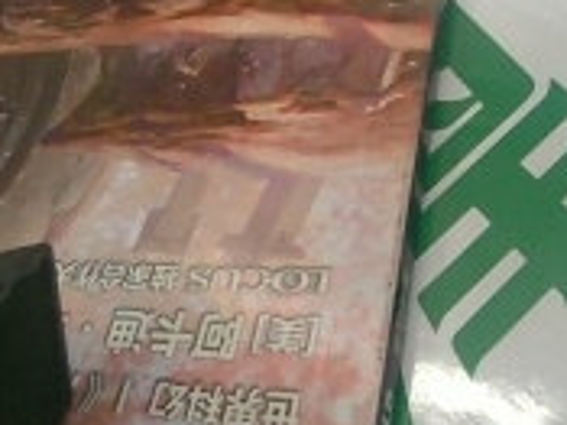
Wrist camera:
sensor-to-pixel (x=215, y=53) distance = 12.7 centimetres.
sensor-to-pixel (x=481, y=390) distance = 8.5 centimetres.
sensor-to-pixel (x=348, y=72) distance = 11.4 centimetres.
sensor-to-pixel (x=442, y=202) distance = 10.2 centimetres.
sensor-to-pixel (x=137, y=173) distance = 11.7 centimetres.
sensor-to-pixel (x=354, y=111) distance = 10.8 centimetres.
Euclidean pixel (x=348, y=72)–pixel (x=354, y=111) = 0.9 centimetres.
